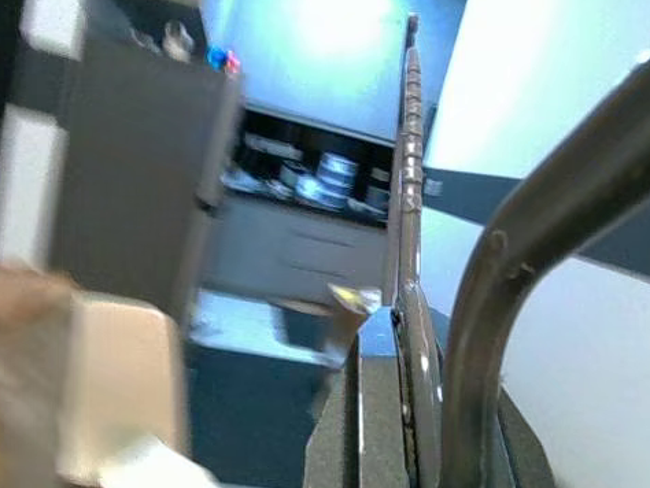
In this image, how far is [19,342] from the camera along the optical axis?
1.393 feet

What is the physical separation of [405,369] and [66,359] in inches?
19.69

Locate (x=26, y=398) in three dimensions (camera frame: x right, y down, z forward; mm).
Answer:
(-223, 116, 428)

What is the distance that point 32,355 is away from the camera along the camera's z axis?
1.441ft

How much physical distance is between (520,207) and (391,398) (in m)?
0.036

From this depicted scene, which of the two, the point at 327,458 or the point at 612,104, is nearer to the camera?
the point at 612,104

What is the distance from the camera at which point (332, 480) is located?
66 mm

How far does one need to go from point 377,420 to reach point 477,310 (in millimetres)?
25

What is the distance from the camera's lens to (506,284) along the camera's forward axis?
0.053 metres

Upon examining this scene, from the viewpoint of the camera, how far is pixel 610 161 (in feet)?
0.142

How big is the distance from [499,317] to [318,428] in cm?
3.0

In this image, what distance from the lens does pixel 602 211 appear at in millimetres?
45

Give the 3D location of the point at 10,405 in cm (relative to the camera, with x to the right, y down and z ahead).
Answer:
(-22.5, 11.5, 40.9)

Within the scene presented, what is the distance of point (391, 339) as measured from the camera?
8.7 centimetres

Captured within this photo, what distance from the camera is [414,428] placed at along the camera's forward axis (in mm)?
72

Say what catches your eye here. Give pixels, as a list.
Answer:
- hanger (575, 181)
